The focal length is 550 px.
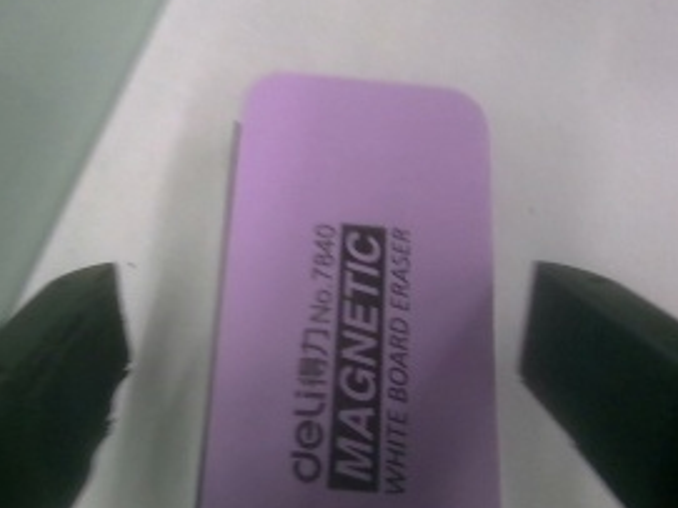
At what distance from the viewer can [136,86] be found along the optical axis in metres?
0.133

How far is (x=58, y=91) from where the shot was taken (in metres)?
0.114

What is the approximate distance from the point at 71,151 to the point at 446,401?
0.098 metres

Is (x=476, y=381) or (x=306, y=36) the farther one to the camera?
(x=306, y=36)

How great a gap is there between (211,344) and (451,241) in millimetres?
57

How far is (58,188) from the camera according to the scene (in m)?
0.119

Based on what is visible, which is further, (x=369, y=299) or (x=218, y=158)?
(x=218, y=158)

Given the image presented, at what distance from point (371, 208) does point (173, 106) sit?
6.3 cm

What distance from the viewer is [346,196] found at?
105 millimetres

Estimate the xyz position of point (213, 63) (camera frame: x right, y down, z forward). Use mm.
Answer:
(-33, -50, 139)

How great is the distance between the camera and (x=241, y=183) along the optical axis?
10.3 cm

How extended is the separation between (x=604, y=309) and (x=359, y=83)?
0.204 feet

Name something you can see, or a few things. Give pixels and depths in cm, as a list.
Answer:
- flat purple magnetic whiteboard eraser [359, 321]: 9.9 cm

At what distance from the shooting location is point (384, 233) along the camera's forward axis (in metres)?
0.105

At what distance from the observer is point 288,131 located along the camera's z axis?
4.22 inches

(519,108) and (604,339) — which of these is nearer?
(604,339)

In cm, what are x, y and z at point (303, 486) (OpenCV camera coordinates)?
(-0.6, 3.9, 9.0)

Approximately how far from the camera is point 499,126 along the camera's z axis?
14.9cm
